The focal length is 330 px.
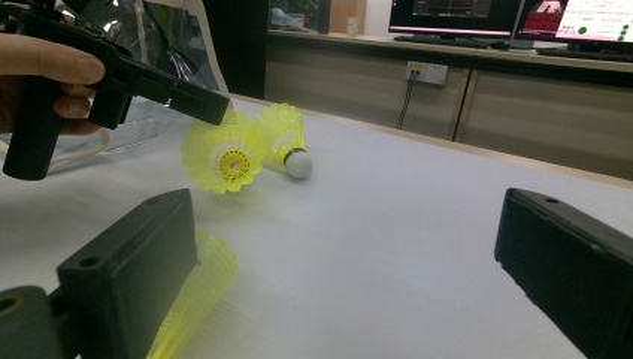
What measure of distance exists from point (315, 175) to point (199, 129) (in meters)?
0.124

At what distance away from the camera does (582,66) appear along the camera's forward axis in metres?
1.150

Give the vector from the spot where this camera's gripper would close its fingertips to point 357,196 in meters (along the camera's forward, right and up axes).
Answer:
(0.190, 0.030, -0.010)

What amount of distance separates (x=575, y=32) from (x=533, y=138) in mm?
476

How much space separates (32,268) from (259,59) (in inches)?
47.52

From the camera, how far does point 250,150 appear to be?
0.280 meters

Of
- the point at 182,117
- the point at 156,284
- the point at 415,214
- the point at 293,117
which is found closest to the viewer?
the point at 156,284

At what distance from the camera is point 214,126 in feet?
0.868

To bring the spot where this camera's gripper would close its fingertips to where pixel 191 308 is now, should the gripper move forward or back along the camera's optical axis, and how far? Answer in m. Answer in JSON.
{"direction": "forward", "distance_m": 0.035}

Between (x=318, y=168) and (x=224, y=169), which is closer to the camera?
(x=224, y=169)

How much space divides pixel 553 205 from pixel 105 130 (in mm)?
375

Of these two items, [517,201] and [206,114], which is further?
[206,114]

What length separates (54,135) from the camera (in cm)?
23.1

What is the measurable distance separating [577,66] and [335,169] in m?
1.292

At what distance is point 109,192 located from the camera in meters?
0.283

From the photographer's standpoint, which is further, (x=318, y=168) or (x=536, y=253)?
(x=318, y=168)

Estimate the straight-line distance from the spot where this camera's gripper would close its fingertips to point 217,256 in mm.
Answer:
76

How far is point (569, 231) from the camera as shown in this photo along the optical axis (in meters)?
0.066

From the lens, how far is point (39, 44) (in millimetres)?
183

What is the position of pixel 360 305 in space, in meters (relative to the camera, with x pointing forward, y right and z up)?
(0.187, 0.026, -0.073)

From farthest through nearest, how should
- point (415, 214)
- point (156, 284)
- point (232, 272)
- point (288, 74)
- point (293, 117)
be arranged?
1. point (288, 74)
2. point (293, 117)
3. point (415, 214)
4. point (232, 272)
5. point (156, 284)

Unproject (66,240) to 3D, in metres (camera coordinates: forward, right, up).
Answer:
(0.222, -0.172, -0.042)

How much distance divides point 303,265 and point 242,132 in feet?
0.415

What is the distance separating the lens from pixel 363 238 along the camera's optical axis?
9.62 inches

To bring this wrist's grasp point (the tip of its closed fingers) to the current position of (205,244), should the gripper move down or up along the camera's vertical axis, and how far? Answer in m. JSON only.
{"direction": "down", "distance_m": 0.024}

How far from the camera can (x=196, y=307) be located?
150mm

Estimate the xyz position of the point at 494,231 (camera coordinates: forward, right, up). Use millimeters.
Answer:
(263, 146, -42)
